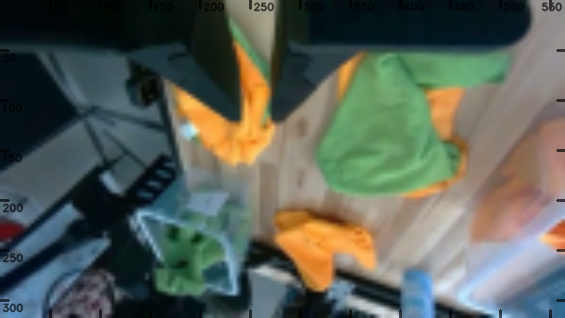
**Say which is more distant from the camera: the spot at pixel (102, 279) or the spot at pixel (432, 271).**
The spot at pixel (102, 279) is further.

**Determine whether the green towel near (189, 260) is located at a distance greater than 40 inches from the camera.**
No.

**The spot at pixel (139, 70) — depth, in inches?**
Approximately 17.6 inches.

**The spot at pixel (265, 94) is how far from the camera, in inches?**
I'd say 14.9 inches.

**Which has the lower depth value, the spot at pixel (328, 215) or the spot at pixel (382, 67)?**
The closer one is the spot at pixel (382, 67).

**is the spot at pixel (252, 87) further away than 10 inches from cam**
Yes.

